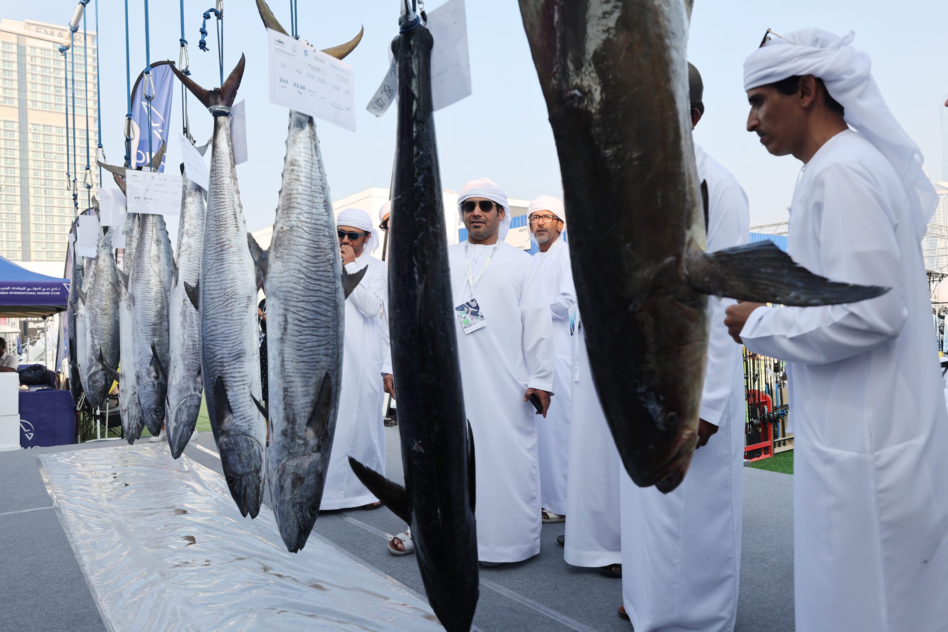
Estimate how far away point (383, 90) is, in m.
1.280
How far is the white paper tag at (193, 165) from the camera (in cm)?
191.4
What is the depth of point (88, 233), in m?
3.562
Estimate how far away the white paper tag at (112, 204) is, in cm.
306.6
